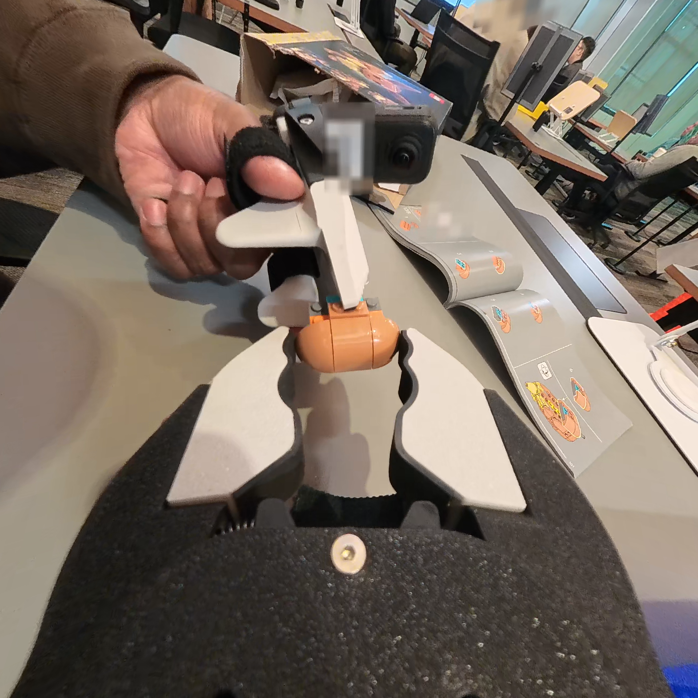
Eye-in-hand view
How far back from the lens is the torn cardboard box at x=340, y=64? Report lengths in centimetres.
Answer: About 41.9 centimetres
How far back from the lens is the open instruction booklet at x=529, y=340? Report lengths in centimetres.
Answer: About 29.0 centimetres
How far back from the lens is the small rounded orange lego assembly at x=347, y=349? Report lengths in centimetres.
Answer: About 11.7 centimetres
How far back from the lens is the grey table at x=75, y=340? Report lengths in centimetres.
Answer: About 16.9 centimetres
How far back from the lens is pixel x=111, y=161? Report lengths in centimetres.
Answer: About 17.0 centimetres
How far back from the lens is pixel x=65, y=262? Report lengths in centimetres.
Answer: About 19.4 centimetres
